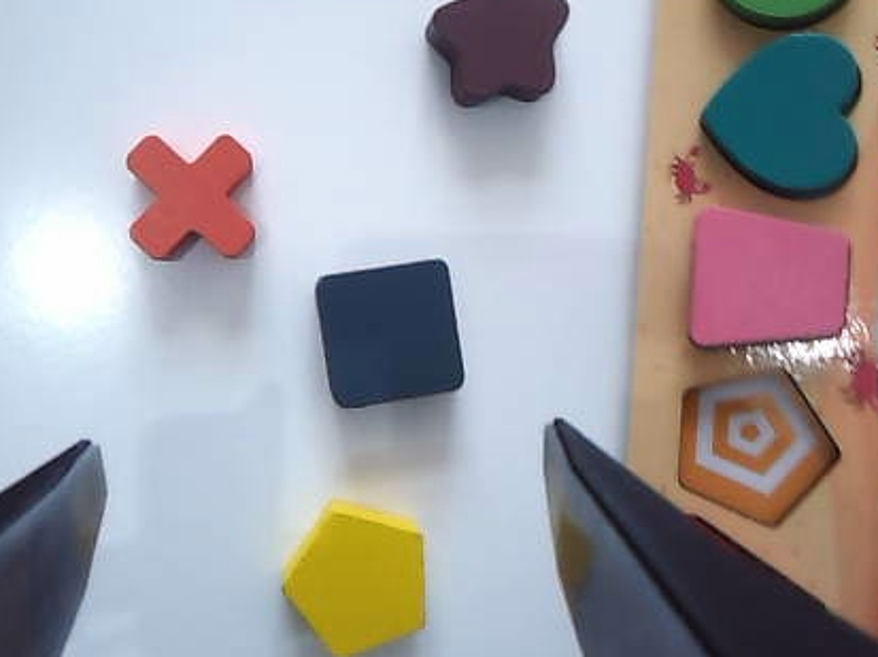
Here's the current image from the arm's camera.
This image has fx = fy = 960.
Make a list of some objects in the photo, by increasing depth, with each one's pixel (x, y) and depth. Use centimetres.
red cross block: [192, 200]; 21.7 cm
teal heart block: [781, 118]; 21.9 cm
pink number block: [755, 279]; 22.0 cm
dark blue square block: [387, 334]; 22.1 cm

